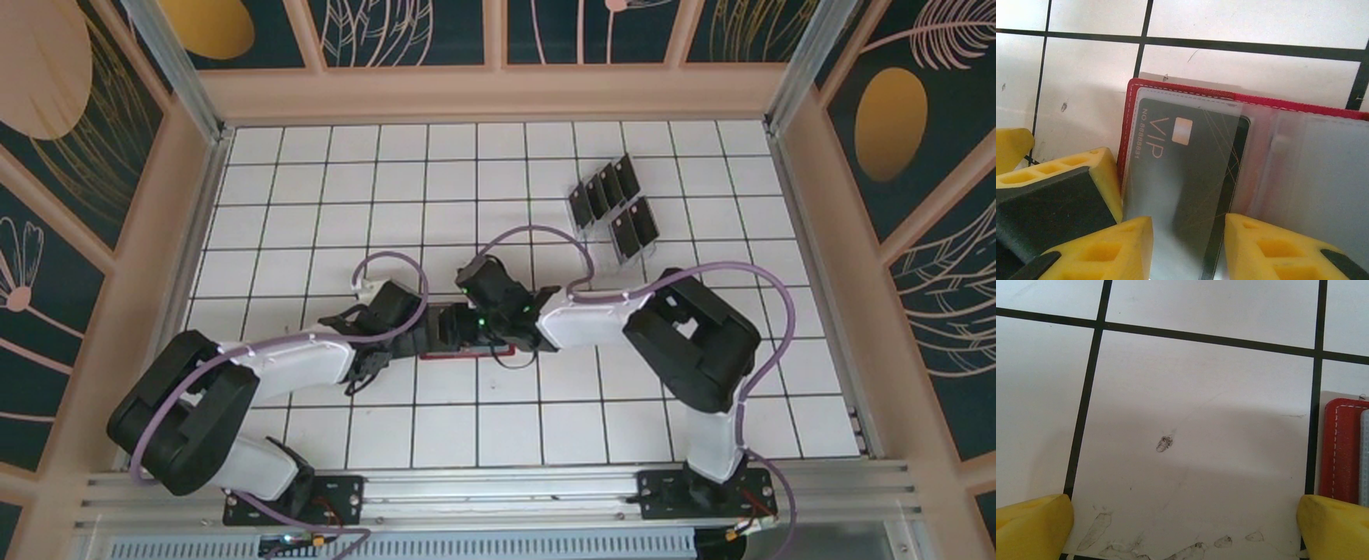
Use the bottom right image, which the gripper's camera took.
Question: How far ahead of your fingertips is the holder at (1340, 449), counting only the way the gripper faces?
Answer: About 1.2 cm

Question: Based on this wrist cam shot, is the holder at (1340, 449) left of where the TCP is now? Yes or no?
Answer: No

